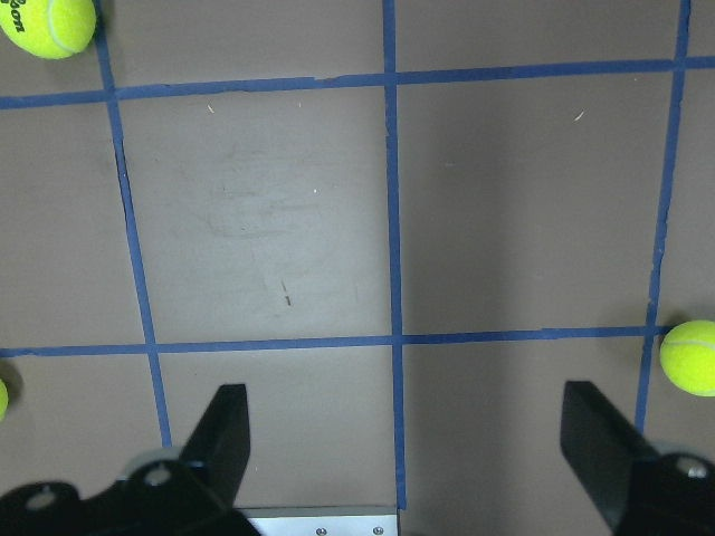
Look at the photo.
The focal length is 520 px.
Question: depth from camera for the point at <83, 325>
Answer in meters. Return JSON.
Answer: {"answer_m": 0.504}

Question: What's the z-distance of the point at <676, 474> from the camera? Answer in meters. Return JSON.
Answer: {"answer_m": 0.097}

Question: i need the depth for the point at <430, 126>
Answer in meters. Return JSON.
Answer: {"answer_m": 0.448}

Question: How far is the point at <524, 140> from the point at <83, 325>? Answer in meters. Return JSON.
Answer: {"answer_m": 0.445}

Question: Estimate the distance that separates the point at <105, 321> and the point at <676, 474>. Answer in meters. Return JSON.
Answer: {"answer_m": 0.509}

